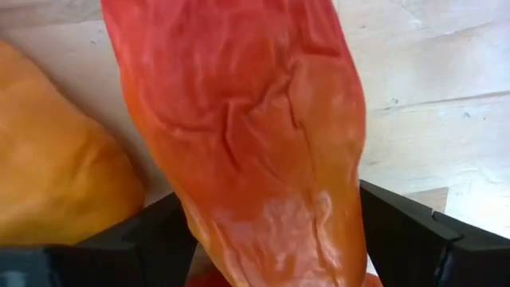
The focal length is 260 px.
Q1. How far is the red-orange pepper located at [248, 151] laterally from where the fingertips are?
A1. I'd say 12 millimetres to the left.

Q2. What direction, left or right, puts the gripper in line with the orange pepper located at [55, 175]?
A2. Should be left.

